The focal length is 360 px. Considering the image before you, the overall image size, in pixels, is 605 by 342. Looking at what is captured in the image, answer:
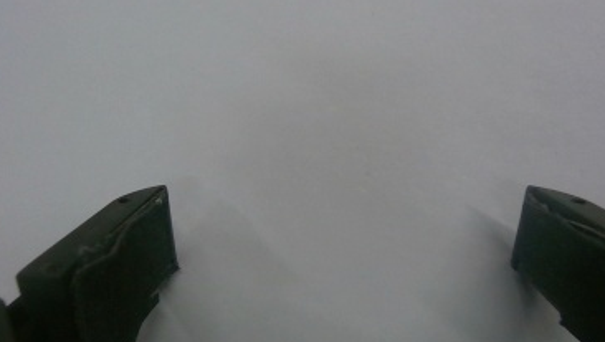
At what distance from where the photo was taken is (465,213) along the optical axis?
12.0cm

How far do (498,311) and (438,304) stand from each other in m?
0.019

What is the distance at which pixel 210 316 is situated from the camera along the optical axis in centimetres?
11.0

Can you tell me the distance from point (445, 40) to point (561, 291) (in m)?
0.107

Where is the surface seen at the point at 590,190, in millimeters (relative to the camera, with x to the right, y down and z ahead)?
(101, 7, 122)

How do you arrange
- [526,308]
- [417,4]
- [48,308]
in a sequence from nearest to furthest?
[48,308], [526,308], [417,4]

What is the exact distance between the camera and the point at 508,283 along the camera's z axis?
112 mm

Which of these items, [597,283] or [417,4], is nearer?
[597,283]

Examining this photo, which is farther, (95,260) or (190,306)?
(190,306)

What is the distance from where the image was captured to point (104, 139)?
0.134 m

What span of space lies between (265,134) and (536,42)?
0.117 m

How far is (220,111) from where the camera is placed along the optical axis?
13.7 cm

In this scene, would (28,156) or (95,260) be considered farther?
(28,156)

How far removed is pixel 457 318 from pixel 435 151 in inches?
2.23

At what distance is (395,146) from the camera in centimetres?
13.0

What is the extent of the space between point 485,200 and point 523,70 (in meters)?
0.059

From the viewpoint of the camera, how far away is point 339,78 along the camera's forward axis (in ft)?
0.465

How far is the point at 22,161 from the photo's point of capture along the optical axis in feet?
0.428

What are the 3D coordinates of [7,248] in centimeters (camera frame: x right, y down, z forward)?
(-9.6, 2.5, 11.8)

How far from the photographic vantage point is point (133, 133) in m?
0.134

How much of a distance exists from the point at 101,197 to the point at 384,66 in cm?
11.5

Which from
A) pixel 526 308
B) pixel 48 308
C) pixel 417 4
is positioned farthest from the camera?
pixel 417 4

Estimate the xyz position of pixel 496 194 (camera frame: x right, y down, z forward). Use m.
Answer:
(0.068, 0.008, 0.124)
